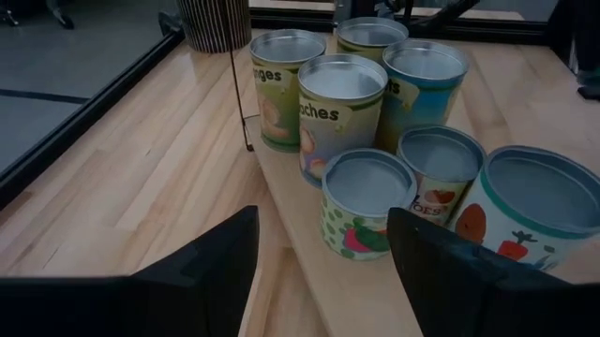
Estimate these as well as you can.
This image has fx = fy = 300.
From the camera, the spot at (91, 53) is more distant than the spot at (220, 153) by 84.0 inches.
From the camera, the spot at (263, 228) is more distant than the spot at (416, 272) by 8.6 inches.
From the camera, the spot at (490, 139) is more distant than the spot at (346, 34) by 4.3 inches.
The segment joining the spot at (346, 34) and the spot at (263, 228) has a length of 8.1 inches.
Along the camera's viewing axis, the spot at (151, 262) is 11.0 inches out.
